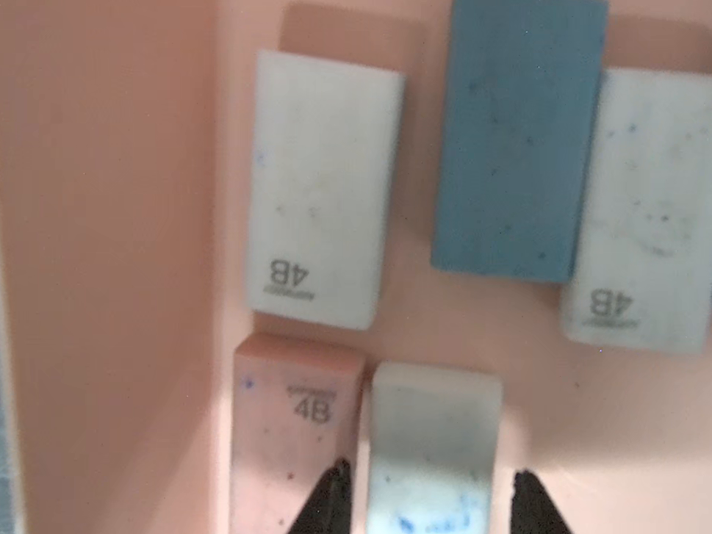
Query: How far apart, point to point, are the pink eraser at (x=292, y=442) and the white eraser at (x=429, y=504)?
Result: 0.029 meters
Query: What depth does the camera see the white eraser at (x=429, y=504) at?
Result: 0.102 meters
Query: closest to cam between the surface at (x=401, y=163) and the surface at (x=558, y=17)?
Result: the surface at (x=558, y=17)
Query: Where along the depth axis is the surface at (x=506, y=292), counting from the camera?
Result: 0.099 meters
Query: Range to the pink eraser at (x=292, y=442)?
Result: 0.106 meters
Query: From the camera, how far is the surface at (x=268, y=184)?
Result: 0.092 meters
Query: Give the depth of the surface at (x=367, y=435) relative to the camera.
Result: 0.110 meters
